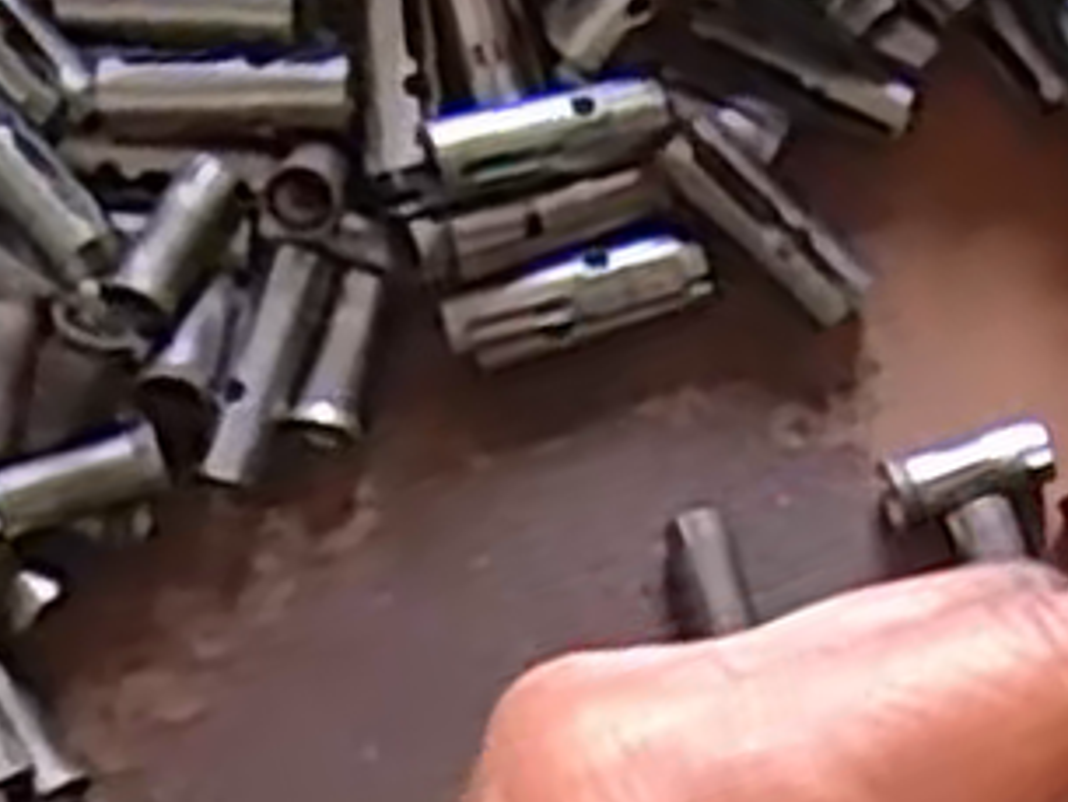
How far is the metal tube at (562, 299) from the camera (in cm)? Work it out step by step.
Edge pixels: (447, 342), (708, 254)
Real size ≈ 4.1 cm
Size in the image = √((708 - 447)² + (342 - 254)²) = 275 px
Focal length ≈ 2430 px
Distance = focal length · real size / size in the image = 2430 · 4.1 / 275 = 36.2 cm
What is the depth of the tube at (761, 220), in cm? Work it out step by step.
Edge pixels: (673, 133), (854, 314)
Real size ≈ 3.8 cm
Size in the image = √((854 - 673)² + (314 - 133)²) = 256 px
Distance = focal length · real size / size in the image = 2430 · 3.8 / 256 = 36.1 cm
